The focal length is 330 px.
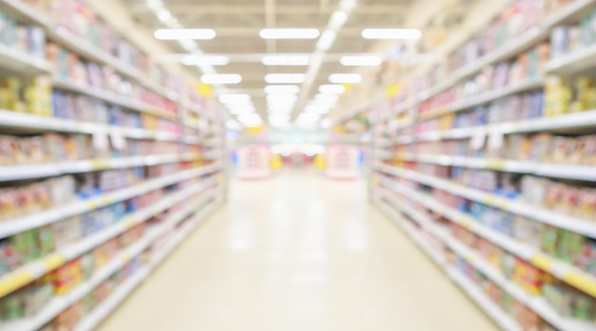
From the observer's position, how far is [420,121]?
456 cm

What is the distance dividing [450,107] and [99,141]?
318 centimetres

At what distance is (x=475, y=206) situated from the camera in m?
2.95

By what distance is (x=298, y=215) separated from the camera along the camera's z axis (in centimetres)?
629

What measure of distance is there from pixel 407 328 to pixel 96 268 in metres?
2.31

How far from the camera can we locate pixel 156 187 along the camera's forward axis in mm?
3629

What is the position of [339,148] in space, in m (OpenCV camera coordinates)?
(1.66, -0.69, 13.26)

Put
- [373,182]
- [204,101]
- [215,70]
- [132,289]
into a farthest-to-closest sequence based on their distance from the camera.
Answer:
[215,70], [373,182], [204,101], [132,289]

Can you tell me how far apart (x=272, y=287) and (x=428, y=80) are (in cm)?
318

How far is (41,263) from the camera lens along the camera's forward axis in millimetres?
1849

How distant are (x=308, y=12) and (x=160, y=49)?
15.9ft

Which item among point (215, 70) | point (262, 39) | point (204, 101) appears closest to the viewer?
point (204, 101)

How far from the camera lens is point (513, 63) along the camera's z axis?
248 cm

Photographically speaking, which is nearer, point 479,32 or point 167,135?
point 479,32

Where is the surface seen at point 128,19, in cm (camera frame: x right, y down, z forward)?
(-416, -356, 807)

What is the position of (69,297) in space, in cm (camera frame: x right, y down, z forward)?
(-142, 82, 205)

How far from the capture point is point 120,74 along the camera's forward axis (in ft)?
9.91

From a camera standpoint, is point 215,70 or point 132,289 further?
point 215,70

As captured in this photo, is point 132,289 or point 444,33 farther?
point 444,33

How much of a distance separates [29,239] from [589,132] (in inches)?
137

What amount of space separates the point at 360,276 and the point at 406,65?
5.77 meters

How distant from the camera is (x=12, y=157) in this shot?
1729mm

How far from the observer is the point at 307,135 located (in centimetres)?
2725
